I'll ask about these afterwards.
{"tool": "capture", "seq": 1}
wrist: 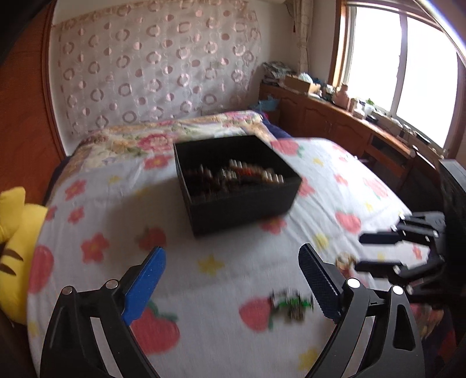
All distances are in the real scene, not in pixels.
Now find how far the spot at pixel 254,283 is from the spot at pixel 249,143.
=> 20.2 cm
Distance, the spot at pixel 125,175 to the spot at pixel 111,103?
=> 182.3 cm
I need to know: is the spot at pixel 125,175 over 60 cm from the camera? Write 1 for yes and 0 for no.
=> 0
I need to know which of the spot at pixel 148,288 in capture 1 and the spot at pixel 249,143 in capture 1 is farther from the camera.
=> the spot at pixel 249,143 in capture 1
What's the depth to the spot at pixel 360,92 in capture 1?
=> 127.8 cm
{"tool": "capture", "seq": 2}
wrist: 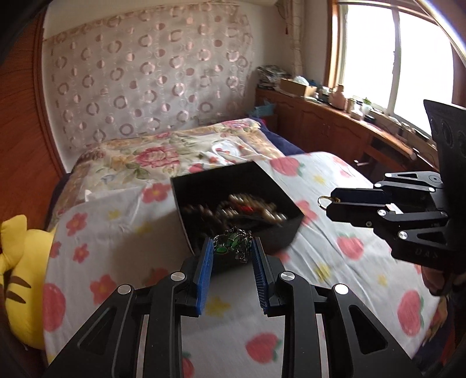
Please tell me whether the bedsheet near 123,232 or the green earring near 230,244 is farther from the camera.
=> the bedsheet
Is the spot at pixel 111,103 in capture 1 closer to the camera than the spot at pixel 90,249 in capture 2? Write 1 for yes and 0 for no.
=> 0
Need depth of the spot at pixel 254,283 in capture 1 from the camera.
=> 15.7 cm
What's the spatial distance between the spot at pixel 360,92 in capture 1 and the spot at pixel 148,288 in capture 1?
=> 216.5 cm
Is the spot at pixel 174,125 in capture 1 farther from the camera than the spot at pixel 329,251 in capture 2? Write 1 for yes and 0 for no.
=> 1
